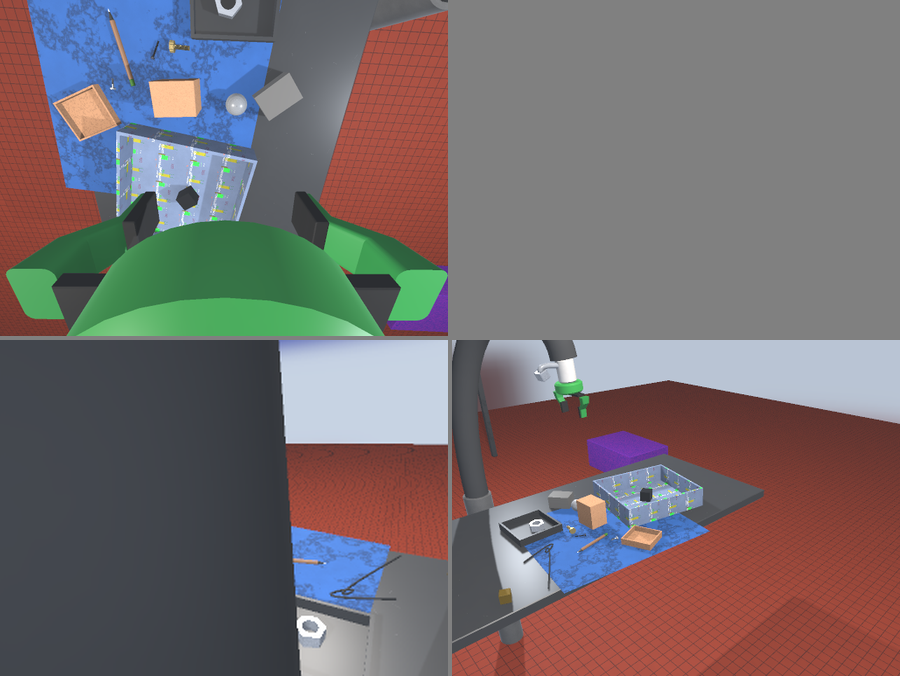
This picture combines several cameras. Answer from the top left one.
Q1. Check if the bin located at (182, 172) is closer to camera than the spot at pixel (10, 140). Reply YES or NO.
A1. YES

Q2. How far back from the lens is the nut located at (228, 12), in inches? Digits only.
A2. 13.0

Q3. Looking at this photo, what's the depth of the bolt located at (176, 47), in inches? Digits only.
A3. 14.2

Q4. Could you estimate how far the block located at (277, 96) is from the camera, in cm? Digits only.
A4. 36.5

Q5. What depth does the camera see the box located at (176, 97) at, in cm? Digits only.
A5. 33.3

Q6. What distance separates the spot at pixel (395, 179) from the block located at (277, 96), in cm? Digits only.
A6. 122.7

